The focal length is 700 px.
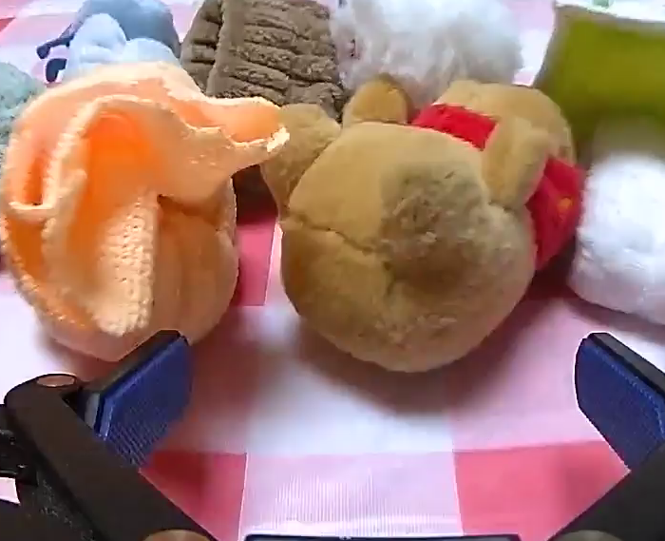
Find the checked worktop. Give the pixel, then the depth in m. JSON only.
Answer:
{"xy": [381, 458], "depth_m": 0.156}

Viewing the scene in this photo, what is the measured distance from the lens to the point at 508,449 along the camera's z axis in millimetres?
155

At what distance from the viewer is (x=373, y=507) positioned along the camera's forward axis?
0.146 meters

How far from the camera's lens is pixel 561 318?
183 mm

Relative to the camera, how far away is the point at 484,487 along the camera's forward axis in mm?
149

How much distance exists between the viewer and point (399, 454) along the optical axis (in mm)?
157

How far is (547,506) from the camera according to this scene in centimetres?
14.3

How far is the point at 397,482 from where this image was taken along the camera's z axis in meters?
0.151

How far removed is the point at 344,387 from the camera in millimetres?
171

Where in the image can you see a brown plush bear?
[417, 218]
